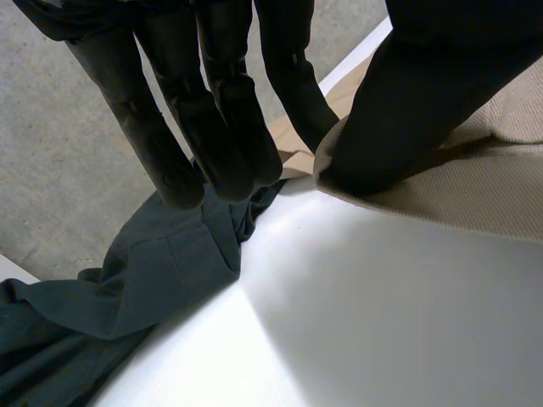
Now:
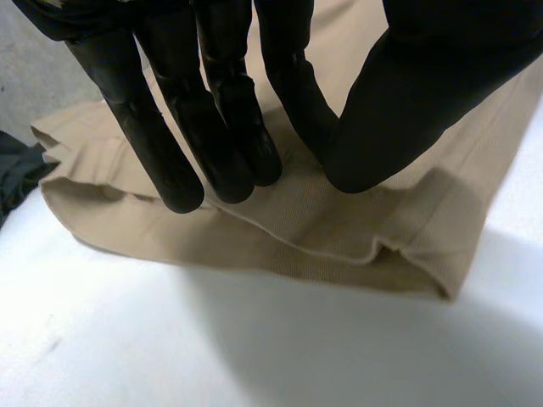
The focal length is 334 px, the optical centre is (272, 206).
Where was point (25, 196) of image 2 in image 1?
[253, 223]
